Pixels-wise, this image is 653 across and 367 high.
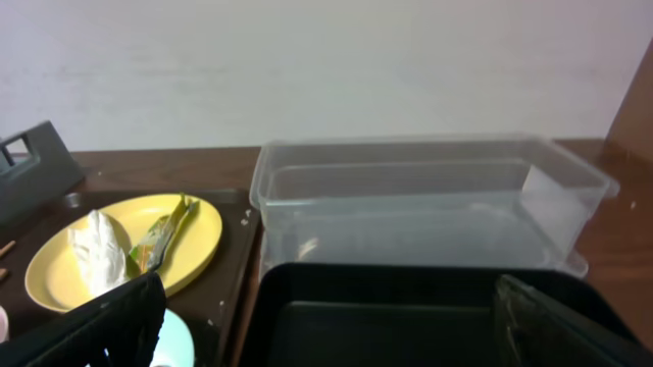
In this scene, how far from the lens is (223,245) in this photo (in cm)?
37.5

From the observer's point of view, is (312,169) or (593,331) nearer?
(593,331)

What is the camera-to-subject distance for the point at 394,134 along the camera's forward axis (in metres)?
0.620

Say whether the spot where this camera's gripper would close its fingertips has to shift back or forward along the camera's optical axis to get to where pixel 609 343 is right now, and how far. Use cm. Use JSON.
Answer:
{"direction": "back", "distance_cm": 3.4}

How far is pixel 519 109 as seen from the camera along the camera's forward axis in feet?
1.976

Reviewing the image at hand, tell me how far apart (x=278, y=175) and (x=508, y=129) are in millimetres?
477

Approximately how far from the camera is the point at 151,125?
1.973ft

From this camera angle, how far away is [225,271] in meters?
0.340

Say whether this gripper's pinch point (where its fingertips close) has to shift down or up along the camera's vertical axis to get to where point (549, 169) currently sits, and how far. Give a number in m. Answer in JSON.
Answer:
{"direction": "up", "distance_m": 0.048}

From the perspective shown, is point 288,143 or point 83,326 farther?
point 288,143

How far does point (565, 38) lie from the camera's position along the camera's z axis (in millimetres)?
544

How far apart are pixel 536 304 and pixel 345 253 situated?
0.223 meters

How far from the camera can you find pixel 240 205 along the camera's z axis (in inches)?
17.55

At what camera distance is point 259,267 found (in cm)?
33.6

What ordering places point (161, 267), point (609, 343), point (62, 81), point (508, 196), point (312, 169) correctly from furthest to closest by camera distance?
1. point (62, 81)
2. point (312, 169)
3. point (161, 267)
4. point (508, 196)
5. point (609, 343)

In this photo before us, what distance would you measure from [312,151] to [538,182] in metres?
0.256

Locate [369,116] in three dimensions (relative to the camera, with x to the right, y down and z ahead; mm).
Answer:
(84, -119, 602)

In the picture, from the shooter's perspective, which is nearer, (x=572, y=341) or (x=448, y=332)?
(x=572, y=341)

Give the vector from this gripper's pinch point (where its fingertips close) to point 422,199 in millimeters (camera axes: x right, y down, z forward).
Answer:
(80, -21, 171)

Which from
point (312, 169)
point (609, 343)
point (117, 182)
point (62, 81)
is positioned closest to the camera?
point (609, 343)

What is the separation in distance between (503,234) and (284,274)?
0.198 m

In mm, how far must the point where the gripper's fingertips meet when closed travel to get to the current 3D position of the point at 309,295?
218

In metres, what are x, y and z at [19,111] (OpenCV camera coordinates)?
(-0.541, -0.125, 0.585)

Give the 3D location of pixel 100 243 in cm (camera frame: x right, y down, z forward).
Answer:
(-23.0, 6.3, 33.9)

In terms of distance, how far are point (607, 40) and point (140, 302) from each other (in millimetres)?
746

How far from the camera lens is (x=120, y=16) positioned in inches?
20.29

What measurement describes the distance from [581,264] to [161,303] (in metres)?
0.382
